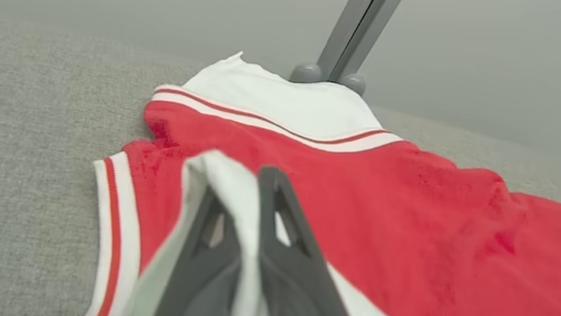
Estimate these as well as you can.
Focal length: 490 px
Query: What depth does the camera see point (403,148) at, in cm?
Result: ~29.7 centimetres.
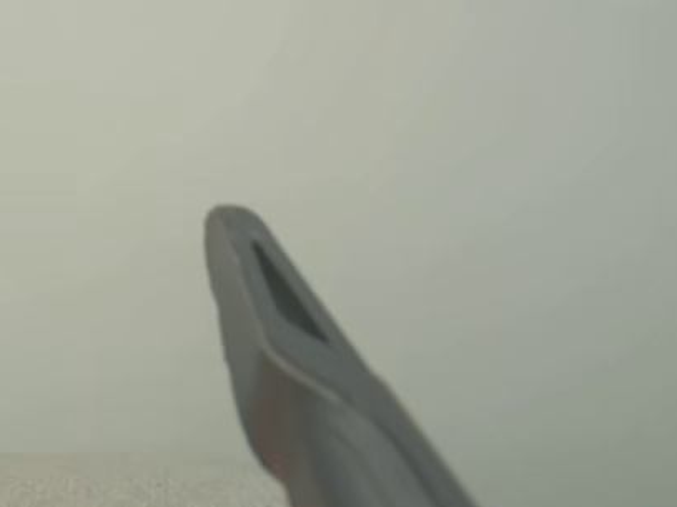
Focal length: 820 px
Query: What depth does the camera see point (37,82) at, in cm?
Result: ~58.7 centimetres.
